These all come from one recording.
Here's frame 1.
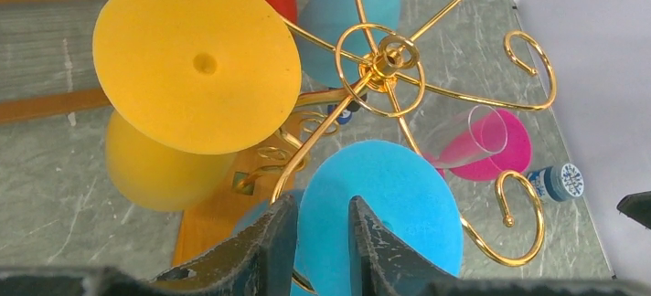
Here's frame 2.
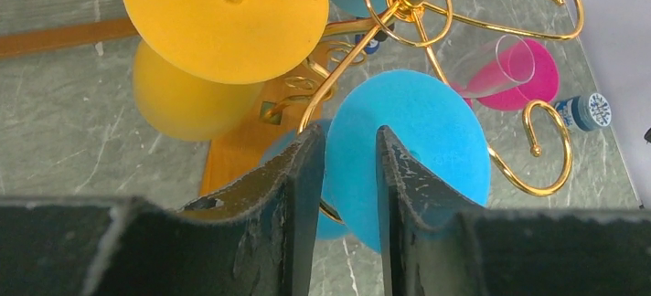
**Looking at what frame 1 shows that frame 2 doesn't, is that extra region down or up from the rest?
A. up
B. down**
A. up

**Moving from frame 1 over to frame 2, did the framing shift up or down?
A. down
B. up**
A. down

